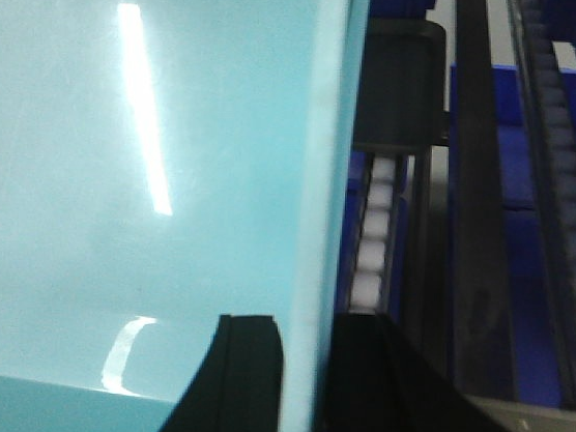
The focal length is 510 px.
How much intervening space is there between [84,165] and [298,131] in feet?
0.295

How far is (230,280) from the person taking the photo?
7.76 inches

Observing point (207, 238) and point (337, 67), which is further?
point (207, 238)

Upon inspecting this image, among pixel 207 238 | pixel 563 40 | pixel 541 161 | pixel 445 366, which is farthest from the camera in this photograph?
pixel 563 40

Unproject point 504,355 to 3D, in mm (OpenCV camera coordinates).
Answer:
(145, 94, 346)

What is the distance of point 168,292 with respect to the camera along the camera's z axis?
20.1 cm

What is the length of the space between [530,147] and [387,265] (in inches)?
8.83

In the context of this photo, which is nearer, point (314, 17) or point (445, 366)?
point (314, 17)

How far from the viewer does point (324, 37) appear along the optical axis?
0.387ft

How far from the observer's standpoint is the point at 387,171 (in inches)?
19.74

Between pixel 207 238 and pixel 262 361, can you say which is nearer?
pixel 262 361

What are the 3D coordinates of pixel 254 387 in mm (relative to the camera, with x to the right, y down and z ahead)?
(-6, 28, 86)

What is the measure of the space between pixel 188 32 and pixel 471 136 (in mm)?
358

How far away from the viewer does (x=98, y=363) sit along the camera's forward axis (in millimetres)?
211

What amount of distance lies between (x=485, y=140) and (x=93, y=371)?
414mm

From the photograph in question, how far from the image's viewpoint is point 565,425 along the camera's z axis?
301mm

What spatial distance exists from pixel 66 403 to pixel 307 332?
0.159m

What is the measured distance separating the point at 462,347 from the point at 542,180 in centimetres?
22.4

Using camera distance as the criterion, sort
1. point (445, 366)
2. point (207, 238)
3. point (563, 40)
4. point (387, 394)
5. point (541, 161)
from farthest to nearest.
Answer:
point (563, 40) → point (541, 161) → point (445, 366) → point (207, 238) → point (387, 394)

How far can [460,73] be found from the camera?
0.569 meters

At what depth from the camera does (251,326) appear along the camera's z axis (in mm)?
102

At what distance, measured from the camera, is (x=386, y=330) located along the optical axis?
0.103 meters

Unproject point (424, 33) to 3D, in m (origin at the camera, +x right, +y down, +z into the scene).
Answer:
(0.159, -0.214, 0.598)
